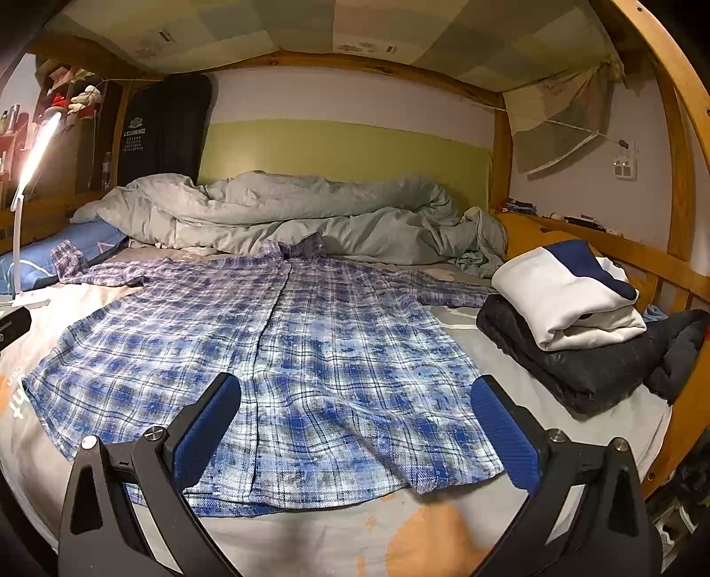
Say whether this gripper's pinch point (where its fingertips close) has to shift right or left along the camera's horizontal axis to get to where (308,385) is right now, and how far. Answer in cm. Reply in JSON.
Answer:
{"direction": "left", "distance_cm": 4.6}

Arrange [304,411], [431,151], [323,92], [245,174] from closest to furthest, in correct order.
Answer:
[304,411]
[245,174]
[323,92]
[431,151]

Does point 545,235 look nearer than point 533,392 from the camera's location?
No

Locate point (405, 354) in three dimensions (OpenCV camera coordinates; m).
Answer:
(0.068, 0.077, 0.352)

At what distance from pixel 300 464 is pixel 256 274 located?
559 millimetres

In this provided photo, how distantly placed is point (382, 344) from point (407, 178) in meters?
0.89

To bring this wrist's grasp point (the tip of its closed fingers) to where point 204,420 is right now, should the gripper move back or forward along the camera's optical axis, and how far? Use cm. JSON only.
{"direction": "back", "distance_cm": 5.5}

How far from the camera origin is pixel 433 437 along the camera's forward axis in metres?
0.20

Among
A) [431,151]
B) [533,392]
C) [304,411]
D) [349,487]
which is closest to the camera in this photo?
[349,487]

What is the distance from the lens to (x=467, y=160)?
4.010ft

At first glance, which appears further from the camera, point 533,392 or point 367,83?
point 367,83

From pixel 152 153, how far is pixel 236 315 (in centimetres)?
120.9

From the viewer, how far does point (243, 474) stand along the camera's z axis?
0.541ft

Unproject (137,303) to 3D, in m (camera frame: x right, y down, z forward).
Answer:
(-0.418, 0.014, 0.406)

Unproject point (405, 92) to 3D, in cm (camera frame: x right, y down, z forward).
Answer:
(25.7, -101.3, 106.4)

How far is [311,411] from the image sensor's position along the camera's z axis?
0.738 feet

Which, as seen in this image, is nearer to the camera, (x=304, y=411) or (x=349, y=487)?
(x=349, y=487)

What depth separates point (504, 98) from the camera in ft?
3.29

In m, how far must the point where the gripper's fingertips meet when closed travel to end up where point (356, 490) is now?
0.12

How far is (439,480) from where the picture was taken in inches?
6.01

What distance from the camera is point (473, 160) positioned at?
122.4 centimetres

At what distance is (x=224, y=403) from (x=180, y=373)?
0.762 ft

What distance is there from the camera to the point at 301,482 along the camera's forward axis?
0.17 metres

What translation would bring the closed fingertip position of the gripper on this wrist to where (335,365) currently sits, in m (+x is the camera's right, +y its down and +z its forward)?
(-0.023, 0.048, 0.199)

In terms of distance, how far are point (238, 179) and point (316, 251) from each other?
0.43m

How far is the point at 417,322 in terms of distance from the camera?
451 mm

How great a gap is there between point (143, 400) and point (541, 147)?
57.12 inches
